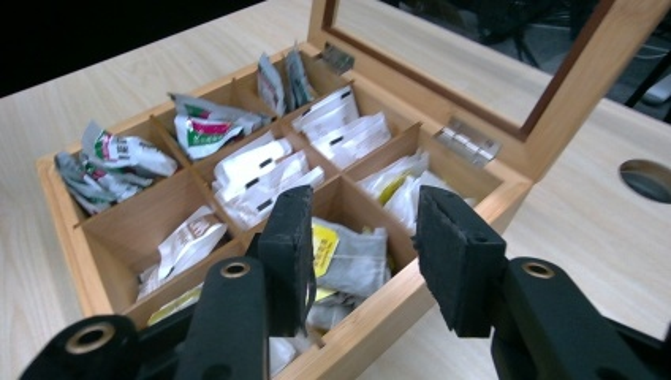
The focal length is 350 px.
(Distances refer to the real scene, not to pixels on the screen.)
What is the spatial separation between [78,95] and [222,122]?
28.1 cm

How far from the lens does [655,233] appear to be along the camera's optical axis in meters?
0.26

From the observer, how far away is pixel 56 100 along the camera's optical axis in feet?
1.33

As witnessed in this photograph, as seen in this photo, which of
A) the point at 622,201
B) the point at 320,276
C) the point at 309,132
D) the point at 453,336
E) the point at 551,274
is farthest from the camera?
the point at 622,201

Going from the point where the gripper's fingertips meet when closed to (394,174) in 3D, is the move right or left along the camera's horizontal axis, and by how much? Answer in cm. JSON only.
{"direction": "right", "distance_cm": 3.0}

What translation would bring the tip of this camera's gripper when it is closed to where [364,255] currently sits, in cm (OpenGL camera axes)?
(0.8, -3.0, -7.8)

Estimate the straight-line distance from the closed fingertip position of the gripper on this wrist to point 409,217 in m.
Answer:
0.09

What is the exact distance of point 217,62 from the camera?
0.44 metres

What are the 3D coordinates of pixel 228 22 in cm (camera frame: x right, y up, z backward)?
(-15.8, 24.8, -50.9)

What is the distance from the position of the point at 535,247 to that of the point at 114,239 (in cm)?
29.1

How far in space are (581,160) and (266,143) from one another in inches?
10.99

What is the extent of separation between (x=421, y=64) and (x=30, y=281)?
1.416 ft

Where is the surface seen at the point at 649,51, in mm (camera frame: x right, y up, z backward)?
(1377, 604, -1499)

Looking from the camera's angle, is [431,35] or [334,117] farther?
[431,35]

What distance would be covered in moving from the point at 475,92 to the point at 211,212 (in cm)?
30.3

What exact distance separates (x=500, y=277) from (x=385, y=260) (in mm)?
125

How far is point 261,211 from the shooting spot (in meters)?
0.19

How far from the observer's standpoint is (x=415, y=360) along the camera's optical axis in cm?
21.1

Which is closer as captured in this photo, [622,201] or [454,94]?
[454,94]

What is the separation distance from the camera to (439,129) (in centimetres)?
23.2

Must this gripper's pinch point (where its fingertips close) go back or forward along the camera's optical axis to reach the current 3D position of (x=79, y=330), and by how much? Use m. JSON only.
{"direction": "back", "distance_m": 0.056}

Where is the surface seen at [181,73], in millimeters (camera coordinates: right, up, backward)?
(-192, 145, -427)

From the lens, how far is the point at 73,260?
0.595ft

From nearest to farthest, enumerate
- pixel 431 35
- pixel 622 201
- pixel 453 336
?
1. pixel 453 336
2. pixel 622 201
3. pixel 431 35

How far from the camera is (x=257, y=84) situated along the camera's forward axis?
0.961 feet

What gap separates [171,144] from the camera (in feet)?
0.78

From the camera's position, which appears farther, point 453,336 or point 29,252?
point 29,252
